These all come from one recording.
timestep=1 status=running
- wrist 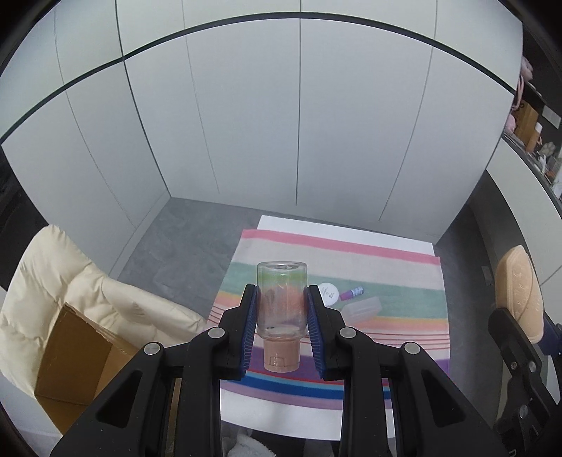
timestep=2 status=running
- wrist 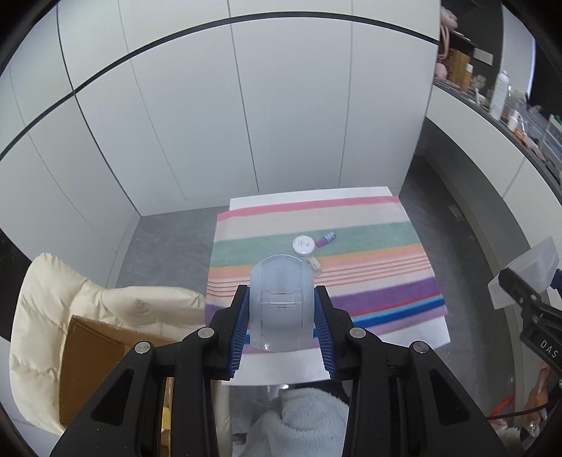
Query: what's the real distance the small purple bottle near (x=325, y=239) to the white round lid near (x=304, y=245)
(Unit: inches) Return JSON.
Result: {"result_in": 2.4}
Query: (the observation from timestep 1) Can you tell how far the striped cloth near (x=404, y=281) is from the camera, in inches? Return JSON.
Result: {"result_in": 19.7}
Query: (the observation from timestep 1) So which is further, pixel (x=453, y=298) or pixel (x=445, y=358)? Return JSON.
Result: {"result": "pixel (x=453, y=298)"}
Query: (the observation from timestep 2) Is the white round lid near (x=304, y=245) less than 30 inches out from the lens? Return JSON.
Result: {"result": true}
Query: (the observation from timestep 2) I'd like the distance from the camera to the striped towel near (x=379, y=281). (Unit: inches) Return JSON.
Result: {"result_in": 19.3}
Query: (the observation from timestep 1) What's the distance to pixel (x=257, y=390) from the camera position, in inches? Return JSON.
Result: {"result_in": 13.8}
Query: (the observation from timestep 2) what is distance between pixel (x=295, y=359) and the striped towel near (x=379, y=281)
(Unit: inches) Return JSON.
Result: {"result_in": 10.8}
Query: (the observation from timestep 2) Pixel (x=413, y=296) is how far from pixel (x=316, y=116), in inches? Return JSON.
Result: {"result_in": 35.7}
